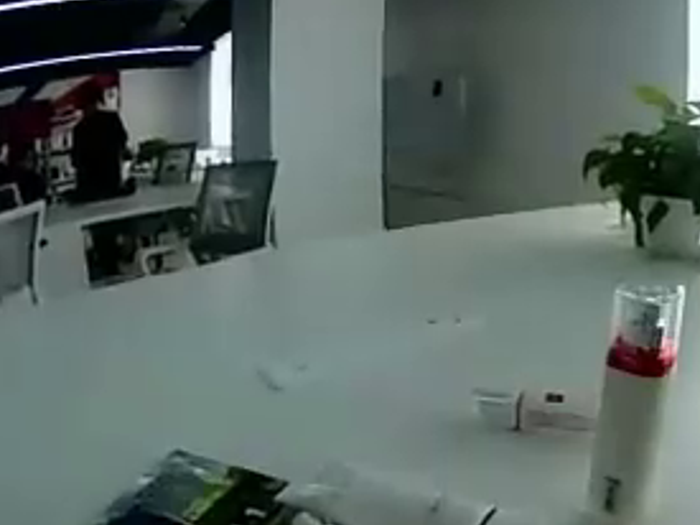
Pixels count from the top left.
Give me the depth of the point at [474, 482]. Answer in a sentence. Measured from the camera, the point at [474, 482] is 0.36m away.
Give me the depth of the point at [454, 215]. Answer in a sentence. Measured from the camera, the point at [454, 215] is 3.74m away.
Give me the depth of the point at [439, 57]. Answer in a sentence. Measured from the camera, the point at [439, 57] is 3.66m away.
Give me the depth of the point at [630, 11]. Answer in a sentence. Measured from the camera, the point at [630, 11] is 2.34m away.
